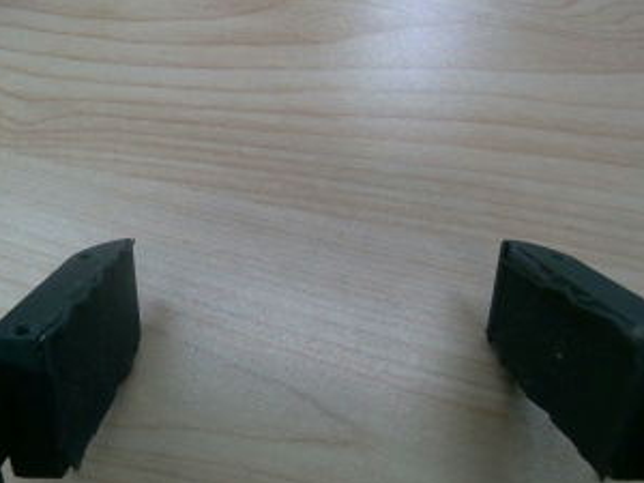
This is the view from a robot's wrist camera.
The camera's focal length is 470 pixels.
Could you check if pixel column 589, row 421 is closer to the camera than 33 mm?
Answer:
no
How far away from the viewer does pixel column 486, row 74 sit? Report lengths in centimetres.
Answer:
14.9
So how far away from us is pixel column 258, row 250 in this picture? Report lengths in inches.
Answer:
4.4
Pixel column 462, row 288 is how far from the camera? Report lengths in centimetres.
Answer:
11.3
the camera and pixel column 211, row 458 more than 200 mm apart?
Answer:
no
